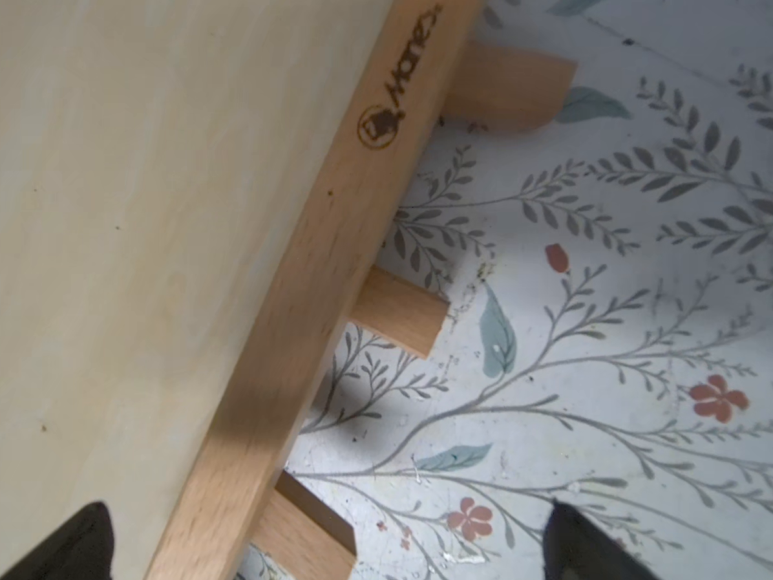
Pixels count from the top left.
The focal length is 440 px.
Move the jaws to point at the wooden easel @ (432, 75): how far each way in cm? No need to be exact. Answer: 2 centimetres right, 8 centimetres up
